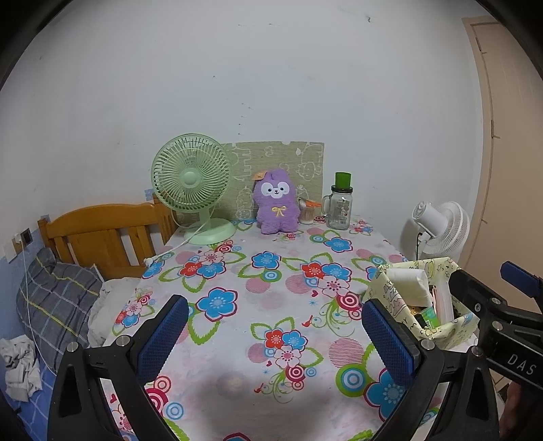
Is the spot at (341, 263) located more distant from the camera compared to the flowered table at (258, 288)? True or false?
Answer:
true
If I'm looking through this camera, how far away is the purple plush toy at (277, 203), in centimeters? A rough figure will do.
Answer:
Roughly 65 centimeters from the viewpoint.
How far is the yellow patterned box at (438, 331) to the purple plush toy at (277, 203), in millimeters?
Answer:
roughly 558 millimeters
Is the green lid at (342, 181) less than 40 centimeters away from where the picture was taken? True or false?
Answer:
false
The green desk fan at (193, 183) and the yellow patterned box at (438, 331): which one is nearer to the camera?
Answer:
Looks like the yellow patterned box.
